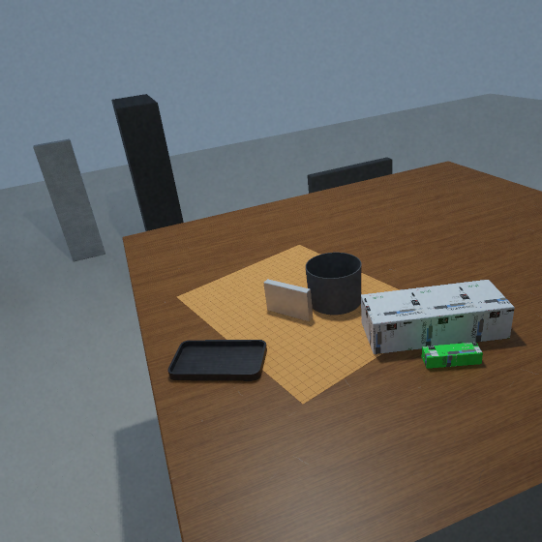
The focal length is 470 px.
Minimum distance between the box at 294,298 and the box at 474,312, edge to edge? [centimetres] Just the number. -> 7.7
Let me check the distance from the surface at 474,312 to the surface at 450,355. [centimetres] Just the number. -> 7.0
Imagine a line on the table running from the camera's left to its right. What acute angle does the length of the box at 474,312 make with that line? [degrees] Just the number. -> 3
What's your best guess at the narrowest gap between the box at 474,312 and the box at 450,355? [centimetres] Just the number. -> 1.7
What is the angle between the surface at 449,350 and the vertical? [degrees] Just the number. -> 88
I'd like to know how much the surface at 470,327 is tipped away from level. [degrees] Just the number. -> 90
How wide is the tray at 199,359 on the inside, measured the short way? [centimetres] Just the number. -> 7.0
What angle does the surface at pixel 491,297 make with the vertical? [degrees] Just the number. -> 90
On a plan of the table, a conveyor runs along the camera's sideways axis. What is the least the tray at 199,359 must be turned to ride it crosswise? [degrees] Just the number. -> 78
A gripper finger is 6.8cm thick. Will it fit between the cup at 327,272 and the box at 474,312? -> No.
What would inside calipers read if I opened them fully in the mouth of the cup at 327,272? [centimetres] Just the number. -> 8.6
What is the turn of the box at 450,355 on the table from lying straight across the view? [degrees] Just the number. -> 1
